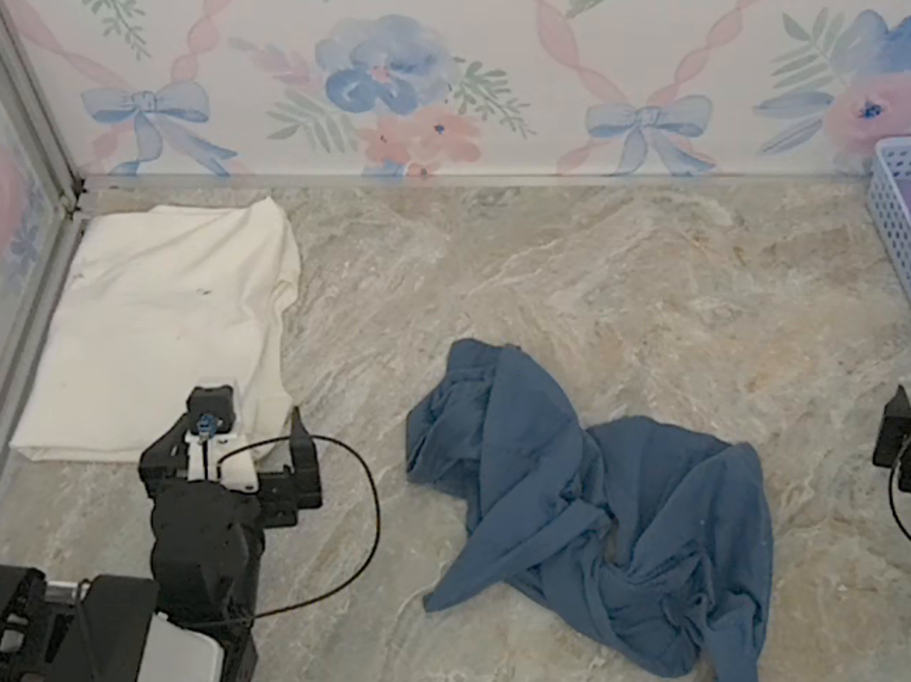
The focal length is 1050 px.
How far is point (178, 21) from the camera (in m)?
1.099
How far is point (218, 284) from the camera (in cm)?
110.7
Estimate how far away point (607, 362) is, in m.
1.076
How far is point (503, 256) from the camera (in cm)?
116.9
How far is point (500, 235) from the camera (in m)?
1.192
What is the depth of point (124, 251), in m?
1.154
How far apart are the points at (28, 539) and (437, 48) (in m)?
0.630
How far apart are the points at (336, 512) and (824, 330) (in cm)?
53.6
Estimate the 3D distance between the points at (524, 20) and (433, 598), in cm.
58.6
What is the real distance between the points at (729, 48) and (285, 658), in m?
0.753
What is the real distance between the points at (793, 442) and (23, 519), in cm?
72.9
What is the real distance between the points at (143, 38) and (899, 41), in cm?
80.9
